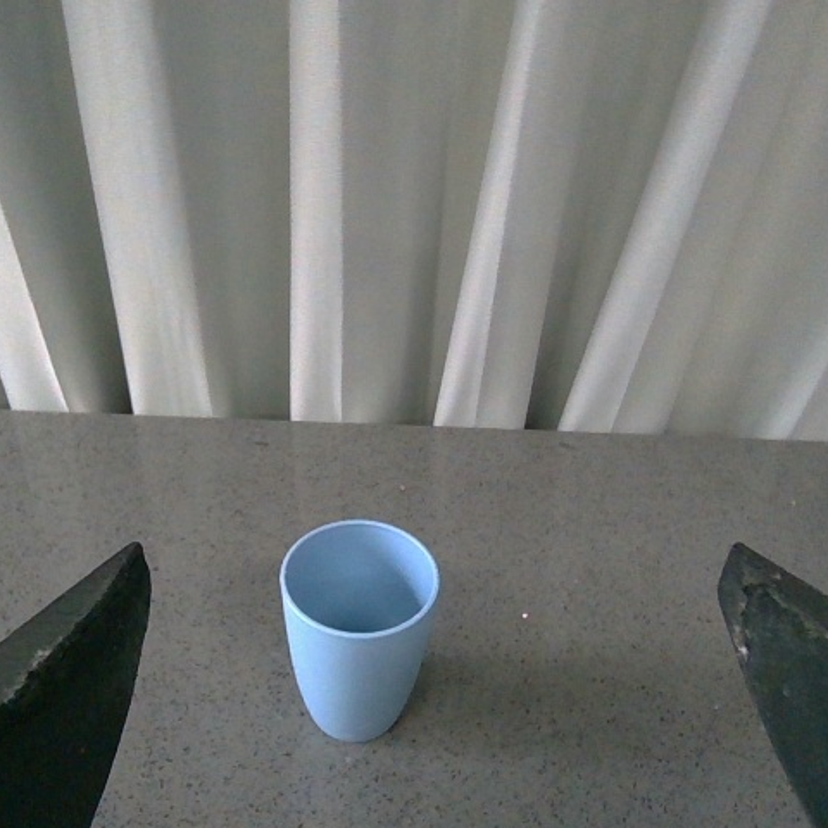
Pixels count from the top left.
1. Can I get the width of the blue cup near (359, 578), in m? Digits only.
0.070
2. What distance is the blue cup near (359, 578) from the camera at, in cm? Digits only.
39.2
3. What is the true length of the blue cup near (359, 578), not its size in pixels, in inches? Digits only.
4.6
